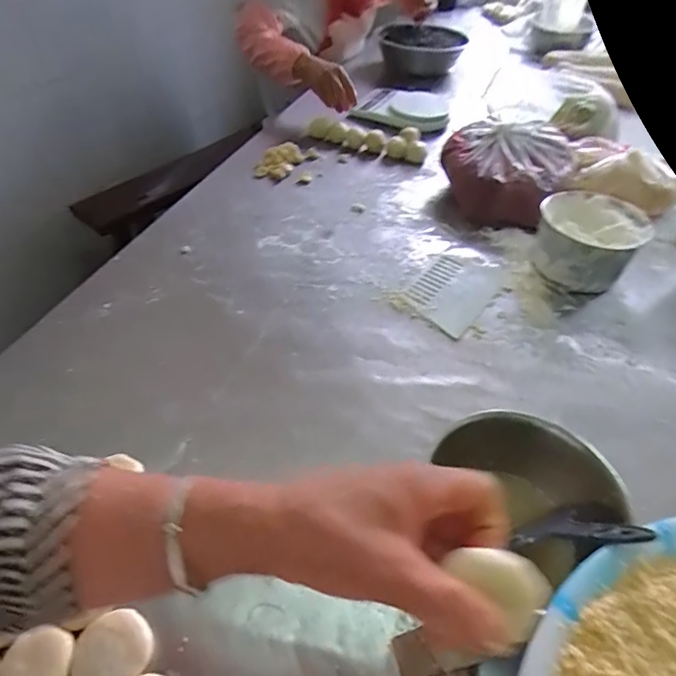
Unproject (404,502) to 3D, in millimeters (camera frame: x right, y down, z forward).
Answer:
(35, 87, 258)

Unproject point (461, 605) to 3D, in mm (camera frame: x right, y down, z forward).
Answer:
(58, 126, 231)

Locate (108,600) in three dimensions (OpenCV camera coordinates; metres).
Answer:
(-0.138, 0.159, 0.295)

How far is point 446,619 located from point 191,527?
0.135 m

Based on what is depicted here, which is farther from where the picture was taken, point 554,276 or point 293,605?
point 554,276

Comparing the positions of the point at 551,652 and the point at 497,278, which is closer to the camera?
the point at 551,652

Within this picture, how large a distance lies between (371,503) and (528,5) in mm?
1843

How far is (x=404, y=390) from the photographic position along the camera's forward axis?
601 millimetres

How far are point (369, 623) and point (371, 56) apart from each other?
4.698ft

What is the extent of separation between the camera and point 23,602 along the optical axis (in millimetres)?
270

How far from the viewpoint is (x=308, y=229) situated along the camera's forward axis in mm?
827

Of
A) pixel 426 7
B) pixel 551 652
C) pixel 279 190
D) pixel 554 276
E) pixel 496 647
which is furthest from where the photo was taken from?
pixel 426 7

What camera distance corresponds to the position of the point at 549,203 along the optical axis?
0.739 metres

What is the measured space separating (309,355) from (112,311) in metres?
0.281

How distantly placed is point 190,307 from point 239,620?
409 millimetres

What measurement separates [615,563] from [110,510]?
0.333 metres

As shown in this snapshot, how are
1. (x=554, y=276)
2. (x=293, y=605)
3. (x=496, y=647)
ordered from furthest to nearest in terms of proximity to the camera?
(x=554, y=276)
(x=293, y=605)
(x=496, y=647)

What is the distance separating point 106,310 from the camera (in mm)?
672

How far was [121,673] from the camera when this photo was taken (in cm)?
38.6

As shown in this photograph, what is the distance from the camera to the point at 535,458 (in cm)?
44.9

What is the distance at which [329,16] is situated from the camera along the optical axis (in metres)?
1.146

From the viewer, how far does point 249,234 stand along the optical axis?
0.793 m

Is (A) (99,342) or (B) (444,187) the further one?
(B) (444,187)
